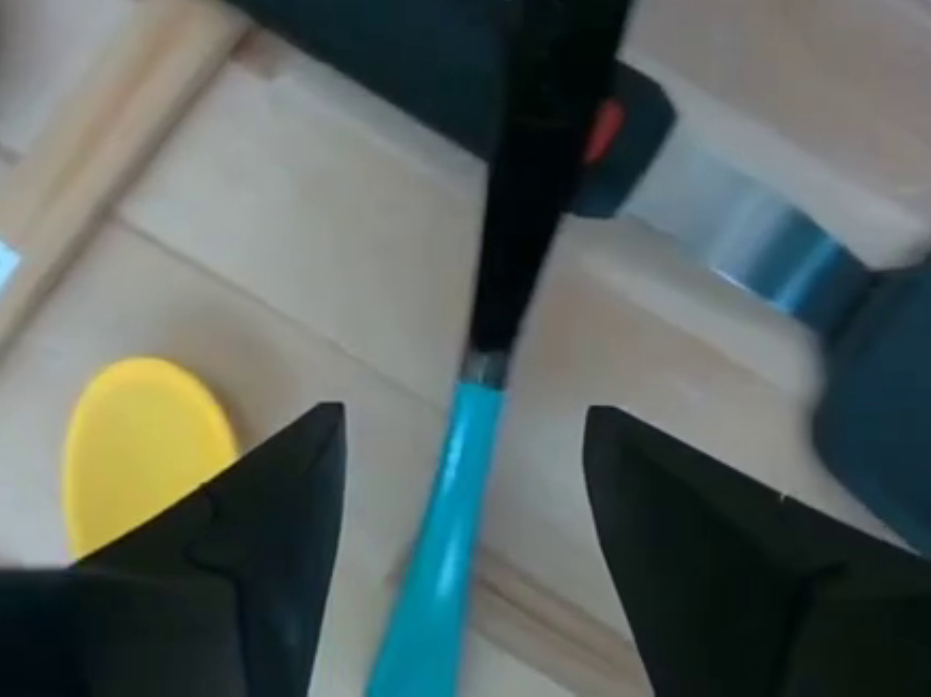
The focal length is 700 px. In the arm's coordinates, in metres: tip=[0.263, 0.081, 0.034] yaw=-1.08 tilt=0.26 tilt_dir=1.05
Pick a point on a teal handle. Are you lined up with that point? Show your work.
Teal handle: pixel (434, 537)
Going straight down, the gripper lands at: (475, 393)
Error right in the image ≈ -0.009 m
Error up in the image ≈ -0.035 m
Image right, in the arm's axes = (cos(yaw), sin(yaw)) = (cos(-1.08), sin(-1.08)) = (0.471, -0.882)
Image up, in the arm's axes = (-sin(yaw), cos(yaw)) = (0.882, 0.471)
Move = error right · image right + error up · image up = -0.009 · (0.471, -0.882) + (-0.035) · (0.882, 0.471) = (-0.035, -0.009) m
New position = tip + move = (0.263, 0.081) + (-0.035, -0.009) = (0.228, 0.072) m
Length of the move = √((-0.035)² + (-0.009)²) = 0.036 m
Lined up (within 0.02 m)? 0.036 ≥ 0.02, so no
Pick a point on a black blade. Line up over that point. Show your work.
Black blade: pixel (541, 121)
Going straight down, the gripper lands at: (475, 393)
Error right in the image ≈ 0.011 m
Error up in the image ≈ 0.050 m
Image right, in the arm's axes = (cos(yaw), sin(yaw)) = (cos(-1.08), sin(-1.08)) = (0.471, -0.882)
Image up, in the arm's axes = (-sin(yaw), cos(yaw)) = (0.882, 0.471)
Move = error right · image right + error up · image up = 0.011 · (0.471, -0.882) + 0.050 · (0.882, 0.471) = (0.049, 0.014) m
New position = tip + move = (0.263, 0.081) + (0.049, 0.014) = (0.312, 0.095) m
Length of the move = √(0.049² + 0.014²) = 0.051 m
Lined up to begin with (within 0.02 m)? 0.051 ≥ 0.02, so no
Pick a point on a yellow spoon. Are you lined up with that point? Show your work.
Yellow spoon: pixel (149, 440)
Going straight down, the gripper lands at: (475, 393)
Error right in the image ≈ -0.073 m
Error up in the image ≈ -0.016 m
Image right, in the arm's axes = (cos(yaw), sin(yaw)) = (cos(-1.08), sin(-1.08)) = (0.471, -0.882)
Image up, in the arm's axes = (-sin(yaw), cos(yaw)) = (0.882, 0.471)
Move = error right · image right + error up · image up = -0.073 · (0.471, -0.882) + (-0.016) · (0.882, 0.471) = (-0.048, 0.057) m
New position = tip + move = (0.263, 0.081) + (-0.048, 0.057) = (0.215, 0.138) m
Length of the move = √((-0.048)² + 0.057²) = 0.075 m
Lined up (within 0.02 m)? 0.075 ≥ 0.02, so no
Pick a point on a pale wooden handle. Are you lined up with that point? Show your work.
Pale wooden handle: pixel (39, 247)
Going straight down, the gripper lands at: (475, 393)
Error right in the image ≈ -0.102 m
Error up in the image ≈ 0.026 m
Image right, in the arm's axes = (cos(yaw), sin(yaw)) = (cos(-1.08), sin(-1.08)) = (0.471, -0.882)
Image up, in the arm's axes = (-sin(yaw), cos(yaw)) = (0.882, 0.471)
Move = error right · image right + error up · image up = -0.102 · (0.471, -0.882) + 0.026 · (0.882, 0.471) = (-0.025, 0.102) m
New position = tip + move = (0.263, 0.081) + (-0.025, 0.102) = (0.238, 0.183) m
Length of the move = √((-0.025)² + 0.102²) = 0.105 m
Lined up (within 0.02 m)? 0.105 ≥ 0.02, so no
